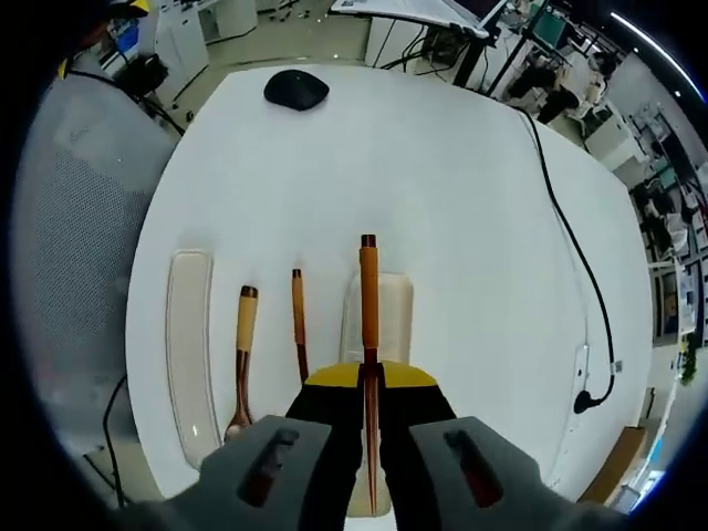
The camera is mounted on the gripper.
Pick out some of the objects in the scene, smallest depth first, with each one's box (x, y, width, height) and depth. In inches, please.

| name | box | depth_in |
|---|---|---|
| wooden spoon | [225, 285, 33, 156] | 7.2 |
| black computer mouse | [263, 70, 67, 41] | 9.5 |

